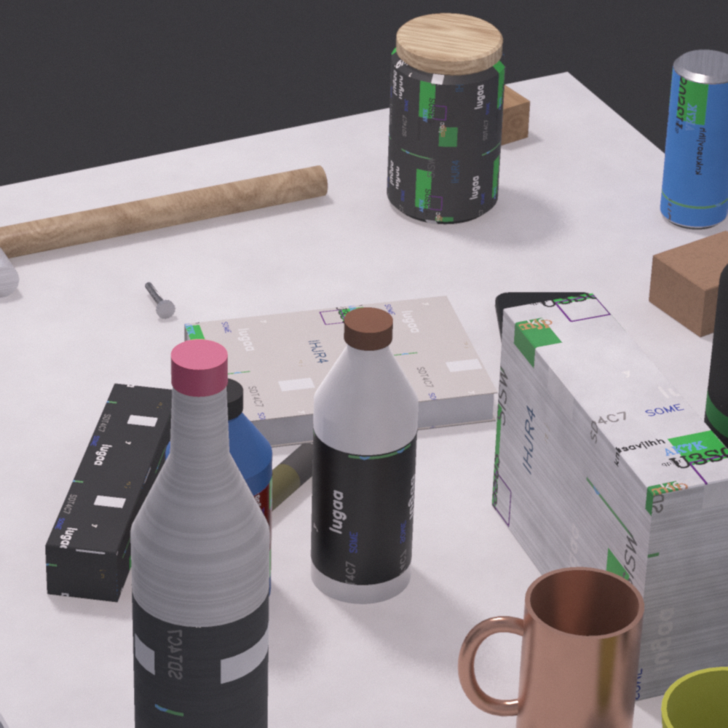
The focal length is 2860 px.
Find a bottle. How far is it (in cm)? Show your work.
Pixel: (364, 467)
Opposite edges: (312, 454), (415, 457)
Size in the image = √((415 - 312)² + (457 - 454)²) = 103 px
Physical size ≈ 6.4 cm
Distance from the camera = focal length · physical size / size in the image = 2860 · 6.4 / 103 = 177.7 cm
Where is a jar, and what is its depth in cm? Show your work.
Pixel: (445, 119)
Opposite edges: (442, 224), (450, 13)
Size in the image = √((450 - 442)² + (224 - 13)²) = 211 px
Physical size ≈ 16.3 cm
Distance from the camera = focal length · physical size / size in the image = 2860 · 16.3 / 211 = 220.9 cm
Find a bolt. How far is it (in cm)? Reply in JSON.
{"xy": [162, 304], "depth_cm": 210.0}
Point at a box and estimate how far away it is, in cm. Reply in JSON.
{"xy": [108, 495], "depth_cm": 184.7}
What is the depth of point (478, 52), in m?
2.170
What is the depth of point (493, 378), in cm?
205.1
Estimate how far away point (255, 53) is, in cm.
454.8
